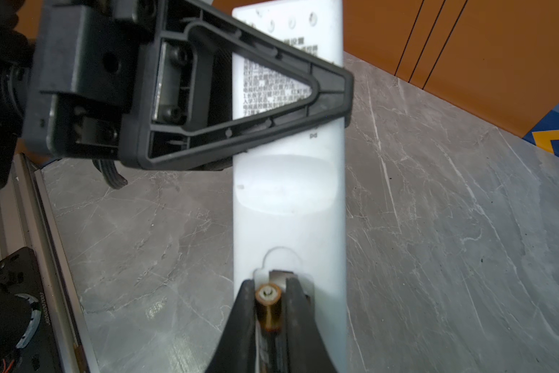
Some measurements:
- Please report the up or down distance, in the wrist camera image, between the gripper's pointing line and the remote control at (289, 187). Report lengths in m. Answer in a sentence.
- In gripper coordinates, the vertical delta from the gripper's pointing axis to the remote control at (289, 187) is 0.031 m up.
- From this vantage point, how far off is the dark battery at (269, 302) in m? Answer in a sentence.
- The dark battery at (269, 302) has a depth from the camera of 0.088 m.
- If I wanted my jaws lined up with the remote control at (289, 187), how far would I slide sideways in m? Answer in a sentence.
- Measured left/right from the fingertips, the remote control at (289, 187) sits 0.007 m to the right.
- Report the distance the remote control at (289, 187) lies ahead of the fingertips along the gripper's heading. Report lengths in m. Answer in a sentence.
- Only counting the approach direction, the remote control at (289, 187) is forward of the fingertip plane by 0.021 m.
